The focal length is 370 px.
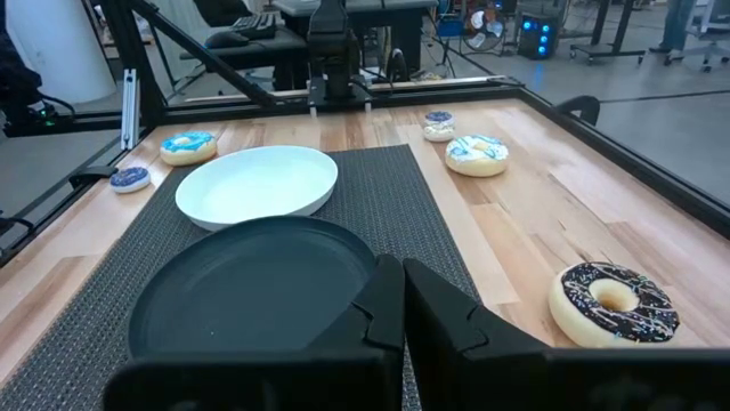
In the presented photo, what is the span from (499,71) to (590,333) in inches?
152.52

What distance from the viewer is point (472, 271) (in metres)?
0.338

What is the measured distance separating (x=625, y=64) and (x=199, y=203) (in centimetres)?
446.3

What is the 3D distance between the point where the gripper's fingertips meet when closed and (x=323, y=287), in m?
0.220

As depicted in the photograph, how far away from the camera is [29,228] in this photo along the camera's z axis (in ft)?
1.412

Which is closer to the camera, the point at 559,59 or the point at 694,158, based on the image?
the point at 694,158

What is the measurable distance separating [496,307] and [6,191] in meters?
0.661

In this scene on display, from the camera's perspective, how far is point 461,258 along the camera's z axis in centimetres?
35.4

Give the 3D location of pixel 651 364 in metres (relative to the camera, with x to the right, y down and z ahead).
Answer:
(0.027, 0.015, 0.035)

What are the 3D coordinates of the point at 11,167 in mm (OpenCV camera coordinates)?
(-569, -66, 591)

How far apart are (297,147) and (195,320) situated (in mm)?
294

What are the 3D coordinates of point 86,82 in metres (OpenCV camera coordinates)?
(-2.544, -1.138, 3.331)

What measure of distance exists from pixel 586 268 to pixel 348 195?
266 millimetres

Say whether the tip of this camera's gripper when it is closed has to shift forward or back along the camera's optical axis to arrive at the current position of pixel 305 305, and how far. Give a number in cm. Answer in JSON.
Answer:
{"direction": "forward", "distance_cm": 19.3}

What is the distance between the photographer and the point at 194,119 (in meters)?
0.724

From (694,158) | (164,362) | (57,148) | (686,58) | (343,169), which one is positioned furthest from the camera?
(686,58)

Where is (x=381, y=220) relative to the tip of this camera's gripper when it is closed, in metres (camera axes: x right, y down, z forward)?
(0.006, -0.005, 0.302)

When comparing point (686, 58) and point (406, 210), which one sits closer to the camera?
point (406, 210)

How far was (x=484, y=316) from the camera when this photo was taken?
0.069m

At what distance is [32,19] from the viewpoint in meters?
2.948

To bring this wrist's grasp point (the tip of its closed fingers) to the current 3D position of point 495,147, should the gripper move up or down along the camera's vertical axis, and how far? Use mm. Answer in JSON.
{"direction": "up", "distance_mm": 98}

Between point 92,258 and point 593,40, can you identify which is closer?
point 92,258

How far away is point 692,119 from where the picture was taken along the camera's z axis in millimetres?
2557

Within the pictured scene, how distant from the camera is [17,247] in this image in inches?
15.88

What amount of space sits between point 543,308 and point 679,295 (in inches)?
4.50

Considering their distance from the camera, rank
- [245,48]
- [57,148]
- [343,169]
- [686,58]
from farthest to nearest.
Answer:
[686,58], [245,48], [57,148], [343,169]

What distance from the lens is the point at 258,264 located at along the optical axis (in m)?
0.347
